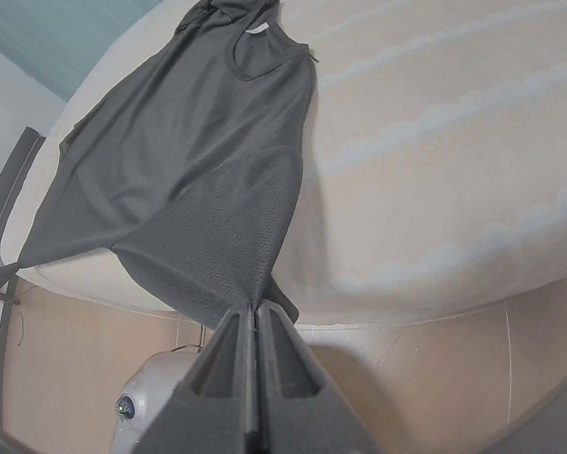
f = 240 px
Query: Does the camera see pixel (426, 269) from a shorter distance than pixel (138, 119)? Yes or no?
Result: yes
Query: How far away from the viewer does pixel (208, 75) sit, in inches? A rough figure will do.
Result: Looks like 9 in.
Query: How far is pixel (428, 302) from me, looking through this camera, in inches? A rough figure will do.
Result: 5 in from the camera.
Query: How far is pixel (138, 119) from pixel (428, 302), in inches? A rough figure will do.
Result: That's roughly 15 in.
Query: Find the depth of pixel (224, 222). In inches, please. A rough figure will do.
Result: Depth: 6 in.
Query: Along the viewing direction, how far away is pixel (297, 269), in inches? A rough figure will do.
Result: Depth: 6 in.
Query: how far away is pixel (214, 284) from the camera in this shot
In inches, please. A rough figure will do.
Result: I'd say 5 in.
